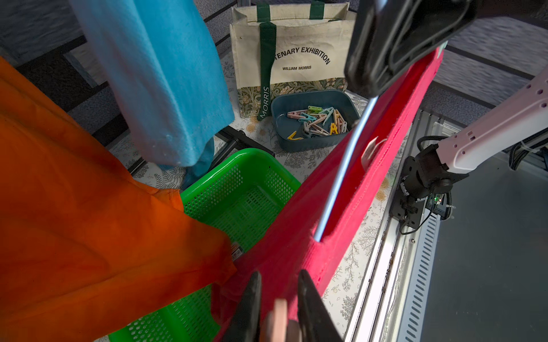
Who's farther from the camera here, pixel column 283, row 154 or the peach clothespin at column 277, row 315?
pixel column 283, row 154

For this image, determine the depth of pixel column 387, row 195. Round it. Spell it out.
fifty-one centimetres

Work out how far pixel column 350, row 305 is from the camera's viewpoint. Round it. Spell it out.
forty centimetres

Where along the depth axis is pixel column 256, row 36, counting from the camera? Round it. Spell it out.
forty-three centimetres

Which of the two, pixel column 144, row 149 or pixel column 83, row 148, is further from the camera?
pixel column 83, row 148

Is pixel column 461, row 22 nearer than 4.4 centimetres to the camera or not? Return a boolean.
false

